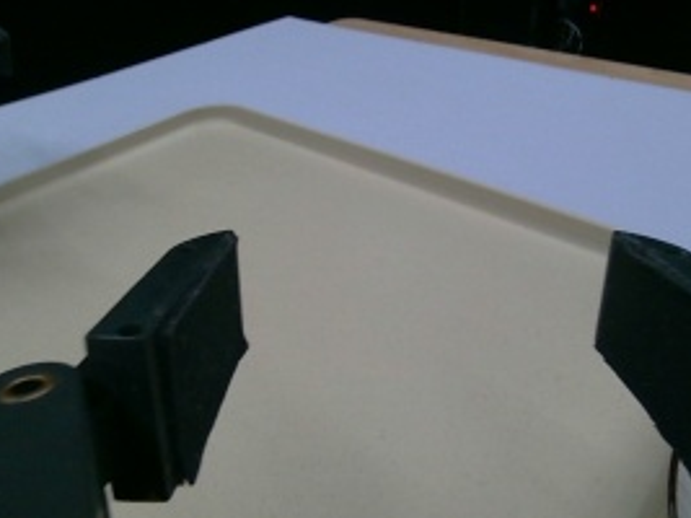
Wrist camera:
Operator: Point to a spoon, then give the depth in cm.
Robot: not in this picture
